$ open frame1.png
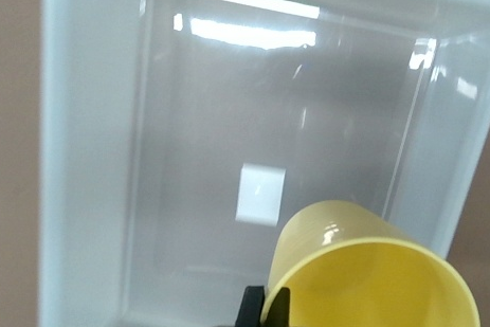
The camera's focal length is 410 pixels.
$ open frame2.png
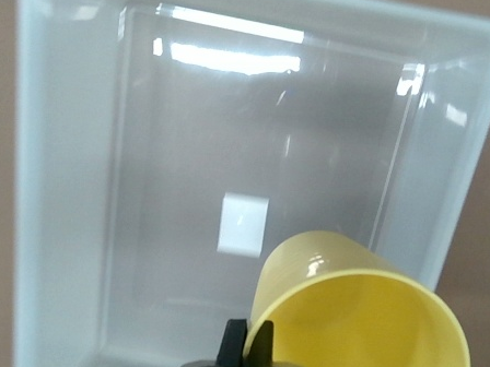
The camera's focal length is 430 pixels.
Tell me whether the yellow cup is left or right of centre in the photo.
right
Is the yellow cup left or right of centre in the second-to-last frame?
right
